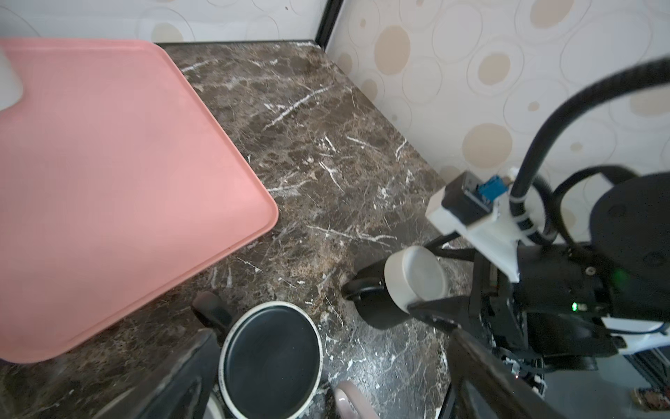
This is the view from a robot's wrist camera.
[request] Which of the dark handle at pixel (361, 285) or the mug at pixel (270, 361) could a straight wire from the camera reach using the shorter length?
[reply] the mug
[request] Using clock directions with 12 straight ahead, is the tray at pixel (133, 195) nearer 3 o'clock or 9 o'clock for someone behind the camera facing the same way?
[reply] 9 o'clock
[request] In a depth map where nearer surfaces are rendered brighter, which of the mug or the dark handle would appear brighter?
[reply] the mug
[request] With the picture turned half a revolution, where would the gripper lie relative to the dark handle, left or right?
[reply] right
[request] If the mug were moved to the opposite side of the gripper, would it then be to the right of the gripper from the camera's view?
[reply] yes
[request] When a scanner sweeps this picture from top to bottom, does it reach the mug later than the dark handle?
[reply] yes
